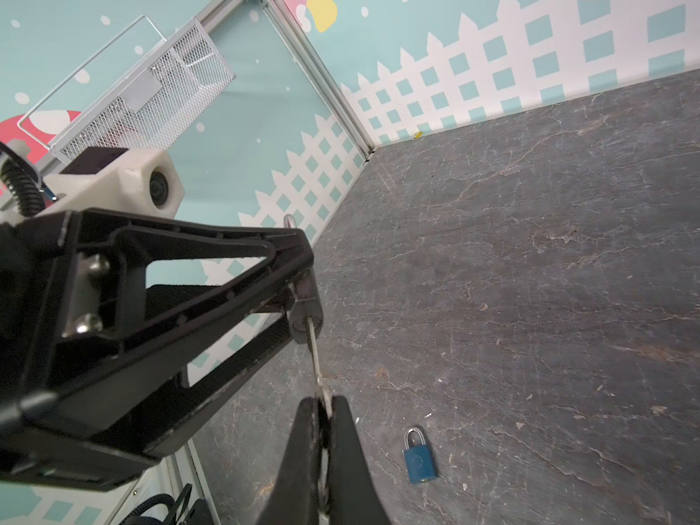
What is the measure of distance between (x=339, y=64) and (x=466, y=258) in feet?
1.699

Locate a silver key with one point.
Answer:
(313, 347)

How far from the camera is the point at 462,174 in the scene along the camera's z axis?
0.493m

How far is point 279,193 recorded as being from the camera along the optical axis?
668 mm

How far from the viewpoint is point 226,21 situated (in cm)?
54.7

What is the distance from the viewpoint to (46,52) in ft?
1.292

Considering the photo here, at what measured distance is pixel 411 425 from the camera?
0.320m

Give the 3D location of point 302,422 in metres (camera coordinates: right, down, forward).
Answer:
(-0.013, 0.041, 0.080)

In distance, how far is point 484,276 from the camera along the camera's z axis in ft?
1.208

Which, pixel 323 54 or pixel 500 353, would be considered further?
pixel 323 54

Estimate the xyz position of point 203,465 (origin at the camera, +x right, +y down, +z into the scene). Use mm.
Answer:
(-236, 303, 462)

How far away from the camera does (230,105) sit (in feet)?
1.879

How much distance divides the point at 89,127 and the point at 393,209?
1.507 ft

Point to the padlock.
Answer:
(306, 313)

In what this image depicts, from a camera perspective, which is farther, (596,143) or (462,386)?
(596,143)

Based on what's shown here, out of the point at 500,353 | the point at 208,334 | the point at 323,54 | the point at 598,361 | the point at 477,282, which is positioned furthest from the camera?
the point at 323,54

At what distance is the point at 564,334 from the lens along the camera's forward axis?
289 mm

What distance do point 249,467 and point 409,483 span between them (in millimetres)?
240

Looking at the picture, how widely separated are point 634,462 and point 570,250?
7.00 inches
